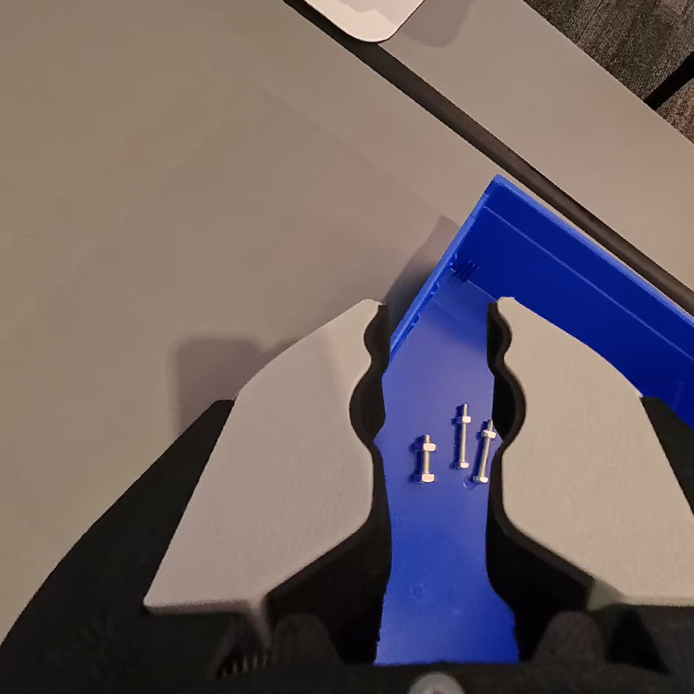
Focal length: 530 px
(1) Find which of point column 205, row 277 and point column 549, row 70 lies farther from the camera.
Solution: Point column 549, row 70
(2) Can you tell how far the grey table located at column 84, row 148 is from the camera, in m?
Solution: 0.371 m
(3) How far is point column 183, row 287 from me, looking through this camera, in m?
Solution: 0.361 m
